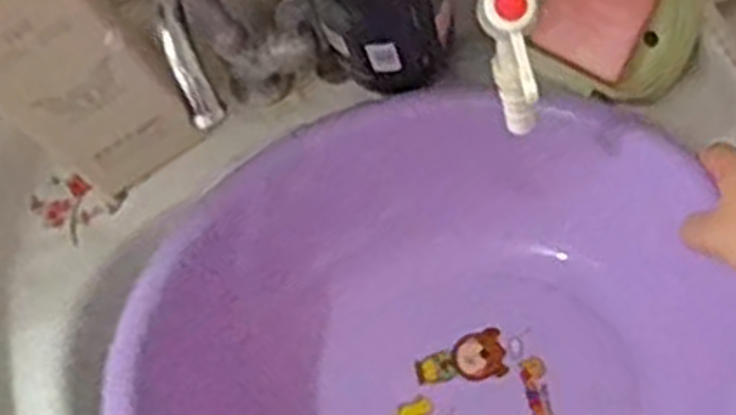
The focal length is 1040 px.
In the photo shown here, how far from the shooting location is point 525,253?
2.142 feet

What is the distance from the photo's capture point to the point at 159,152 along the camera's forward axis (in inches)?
26.93

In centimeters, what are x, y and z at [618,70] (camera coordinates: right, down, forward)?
(15.4, -8.5, 63.6)

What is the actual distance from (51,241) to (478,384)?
11.02 inches

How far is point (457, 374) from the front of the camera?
2.085 ft

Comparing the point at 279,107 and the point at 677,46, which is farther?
the point at 279,107

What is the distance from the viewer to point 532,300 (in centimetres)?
65.0

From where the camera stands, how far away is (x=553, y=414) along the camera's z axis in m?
0.598

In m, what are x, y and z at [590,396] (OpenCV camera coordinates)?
(0.128, 0.110, 0.591)

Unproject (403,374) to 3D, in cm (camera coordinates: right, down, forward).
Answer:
(2.2, 10.3, 64.5)

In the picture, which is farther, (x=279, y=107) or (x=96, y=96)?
(x=279, y=107)

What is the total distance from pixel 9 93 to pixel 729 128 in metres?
0.398

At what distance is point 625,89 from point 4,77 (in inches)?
13.53

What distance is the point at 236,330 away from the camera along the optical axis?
633 millimetres

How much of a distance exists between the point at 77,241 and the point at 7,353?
0.079 metres

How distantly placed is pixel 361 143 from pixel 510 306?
0.136 m

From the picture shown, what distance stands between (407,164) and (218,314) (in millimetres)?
144

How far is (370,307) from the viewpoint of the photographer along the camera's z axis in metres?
0.657

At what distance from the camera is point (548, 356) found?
62.4 centimetres

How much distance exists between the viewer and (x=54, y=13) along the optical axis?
1.783 ft
